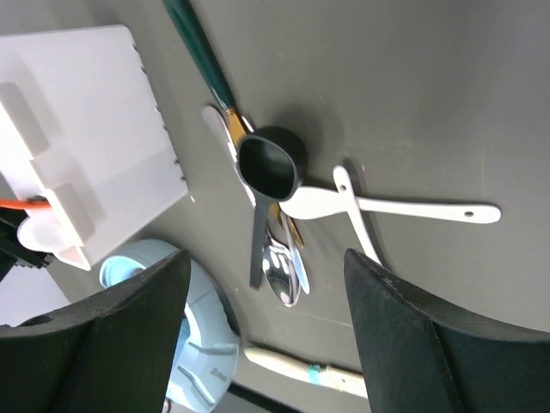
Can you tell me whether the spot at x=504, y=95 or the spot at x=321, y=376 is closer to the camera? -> The spot at x=504, y=95
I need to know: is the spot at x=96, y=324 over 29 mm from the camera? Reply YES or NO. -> YES
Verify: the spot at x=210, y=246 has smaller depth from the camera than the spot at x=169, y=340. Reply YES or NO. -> NO
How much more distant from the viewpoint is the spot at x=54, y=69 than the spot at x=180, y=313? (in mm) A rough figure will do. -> Roughly 70 mm
